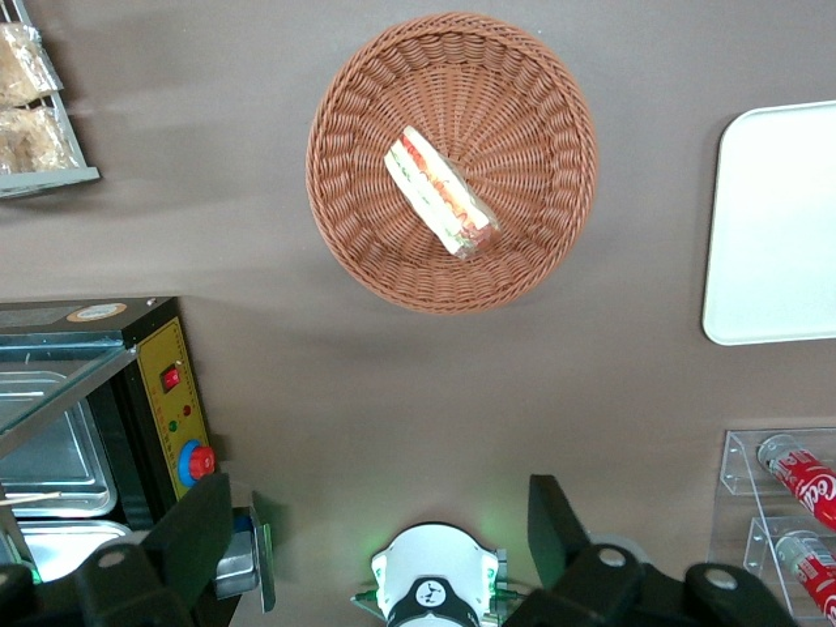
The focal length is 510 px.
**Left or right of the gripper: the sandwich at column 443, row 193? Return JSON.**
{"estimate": "right"}

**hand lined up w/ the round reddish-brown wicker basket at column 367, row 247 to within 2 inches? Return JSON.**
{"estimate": false}

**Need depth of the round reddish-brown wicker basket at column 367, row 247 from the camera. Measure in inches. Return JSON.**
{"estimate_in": 22.5}

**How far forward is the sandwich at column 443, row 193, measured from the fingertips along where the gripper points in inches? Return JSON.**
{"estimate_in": 13.1}

